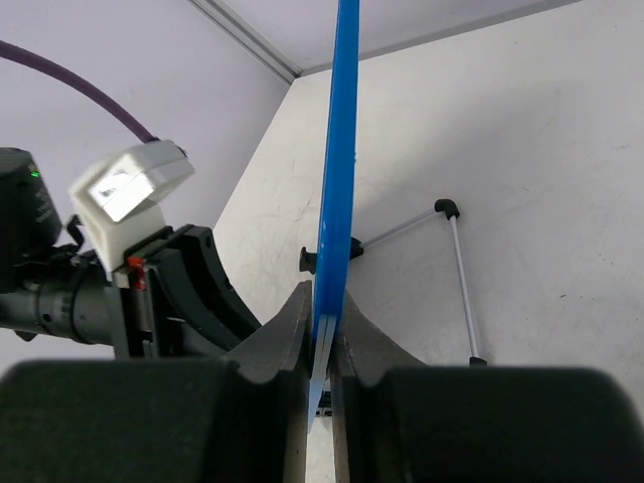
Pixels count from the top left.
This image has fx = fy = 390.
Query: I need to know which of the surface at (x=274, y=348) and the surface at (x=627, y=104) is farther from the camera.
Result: That would be the surface at (x=627, y=104).
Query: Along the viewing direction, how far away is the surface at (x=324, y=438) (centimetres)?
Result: Roughly 33.2 centimetres.
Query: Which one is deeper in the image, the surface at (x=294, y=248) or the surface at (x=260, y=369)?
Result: My answer is the surface at (x=294, y=248).
